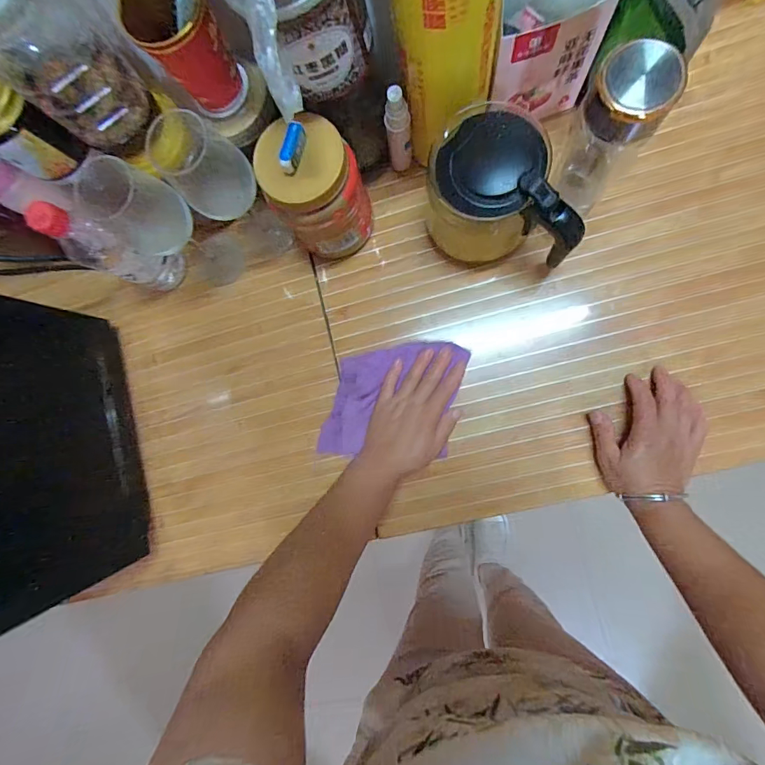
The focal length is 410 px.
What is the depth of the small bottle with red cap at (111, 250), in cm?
48.6
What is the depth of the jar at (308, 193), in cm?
46.2
